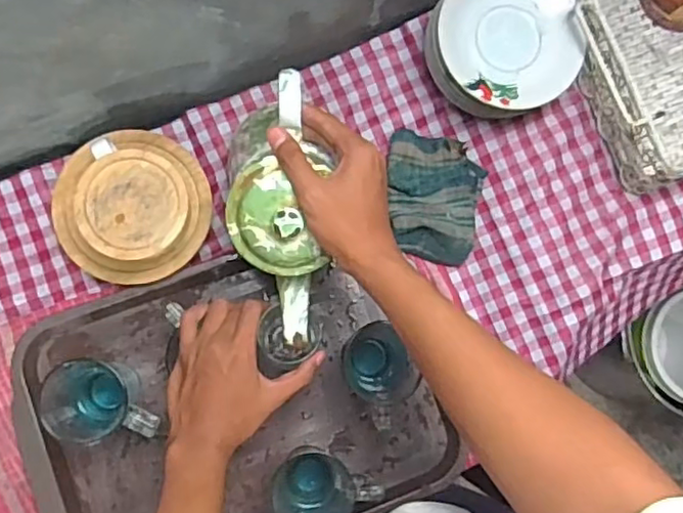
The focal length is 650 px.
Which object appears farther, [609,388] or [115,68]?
[609,388]

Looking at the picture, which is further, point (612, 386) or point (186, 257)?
point (612, 386)

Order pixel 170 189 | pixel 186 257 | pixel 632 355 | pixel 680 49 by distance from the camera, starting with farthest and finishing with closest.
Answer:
pixel 632 355
pixel 680 49
pixel 186 257
pixel 170 189

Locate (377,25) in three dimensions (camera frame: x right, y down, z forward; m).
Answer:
(0.040, -0.255, 0.715)

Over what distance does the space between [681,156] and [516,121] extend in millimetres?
188

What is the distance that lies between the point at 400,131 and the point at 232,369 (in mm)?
335

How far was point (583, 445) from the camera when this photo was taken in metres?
0.346

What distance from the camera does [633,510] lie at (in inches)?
12.70

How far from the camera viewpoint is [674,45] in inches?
28.79

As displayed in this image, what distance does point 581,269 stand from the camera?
0.694m

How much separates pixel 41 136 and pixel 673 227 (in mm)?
679

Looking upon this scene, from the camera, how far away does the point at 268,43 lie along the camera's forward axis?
26.01 inches

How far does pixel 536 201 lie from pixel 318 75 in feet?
0.909

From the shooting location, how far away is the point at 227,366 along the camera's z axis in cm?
52.8

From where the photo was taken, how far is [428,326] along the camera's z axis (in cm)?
42.6

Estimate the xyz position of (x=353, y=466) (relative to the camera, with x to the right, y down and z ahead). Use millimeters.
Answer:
(12, 220, 677)

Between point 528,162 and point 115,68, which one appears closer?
point 115,68

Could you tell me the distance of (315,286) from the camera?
0.699 m

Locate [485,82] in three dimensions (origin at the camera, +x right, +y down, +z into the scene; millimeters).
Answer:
(142, -172, 641)

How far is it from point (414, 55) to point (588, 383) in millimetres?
1057

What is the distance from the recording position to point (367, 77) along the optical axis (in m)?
0.723

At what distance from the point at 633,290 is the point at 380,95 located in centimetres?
37.2

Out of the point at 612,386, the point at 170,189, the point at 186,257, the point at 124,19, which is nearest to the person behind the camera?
the point at 124,19
